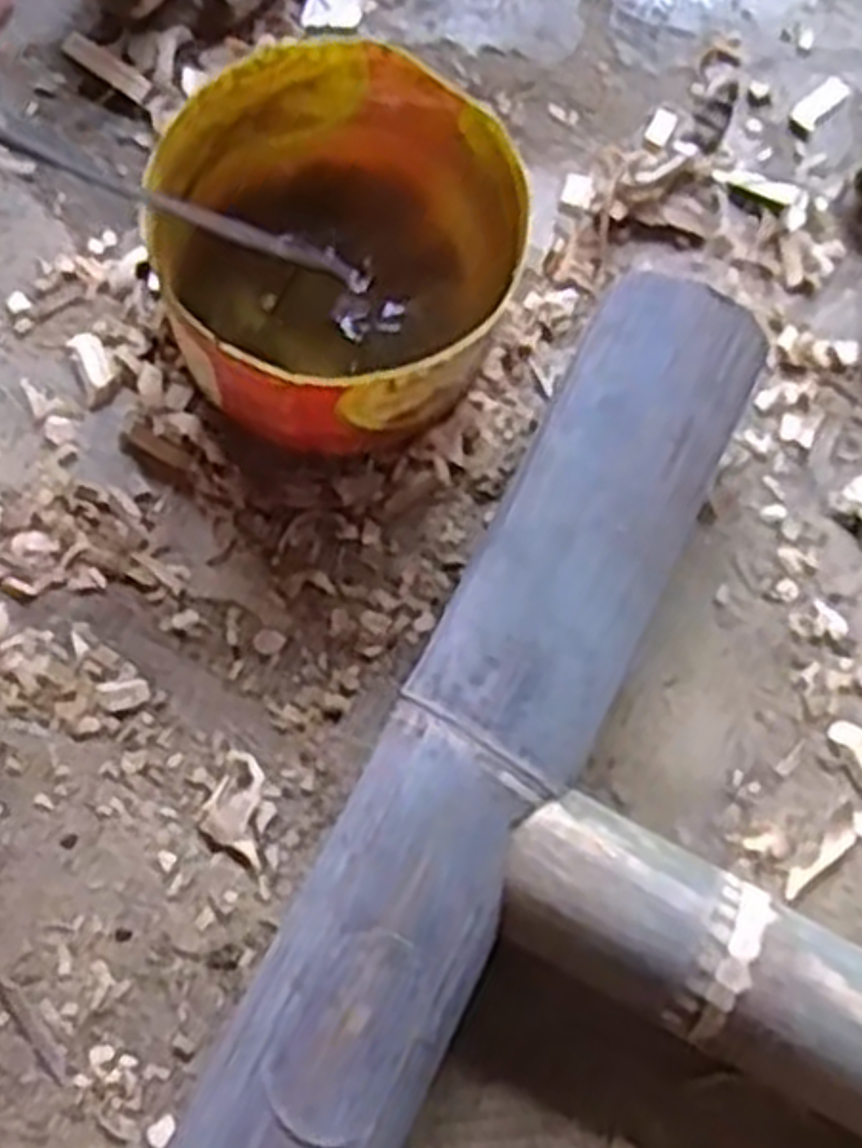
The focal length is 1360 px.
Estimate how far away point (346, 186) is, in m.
0.514
